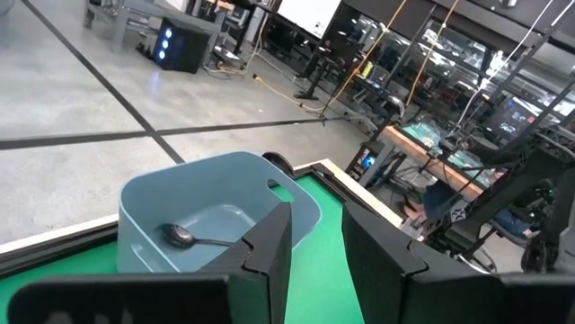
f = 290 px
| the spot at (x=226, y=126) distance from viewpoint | 267cm. |
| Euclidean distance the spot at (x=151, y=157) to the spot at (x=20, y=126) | 65cm. |
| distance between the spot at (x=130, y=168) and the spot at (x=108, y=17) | 195cm. |
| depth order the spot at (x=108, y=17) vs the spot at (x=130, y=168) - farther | The spot at (x=108, y=17). |
